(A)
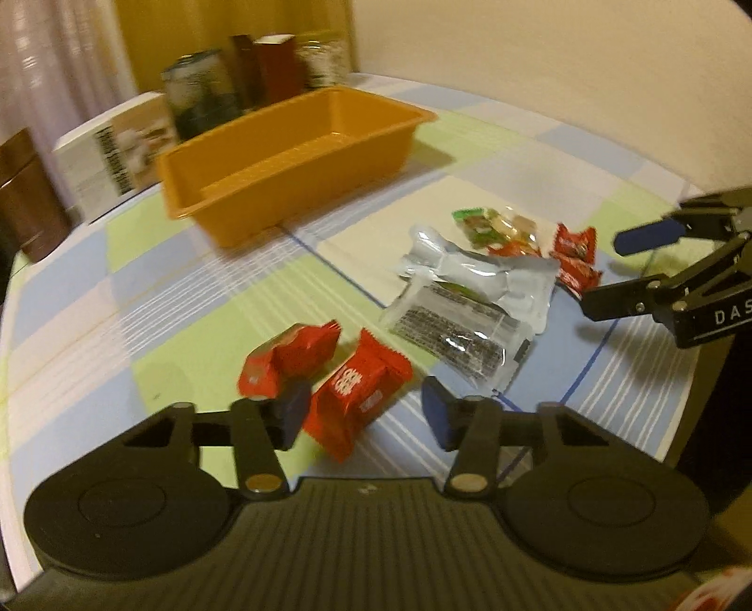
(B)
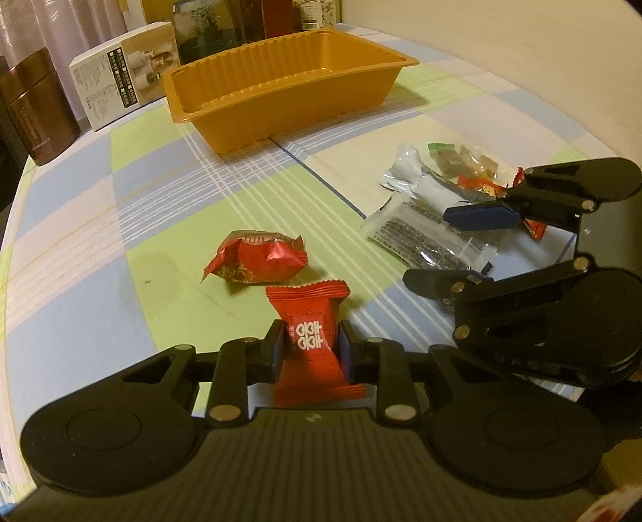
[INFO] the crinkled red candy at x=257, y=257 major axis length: 55 mm
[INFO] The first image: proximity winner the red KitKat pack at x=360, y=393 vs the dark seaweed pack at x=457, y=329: the red KitKat pack
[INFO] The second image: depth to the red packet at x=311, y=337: 137 mm
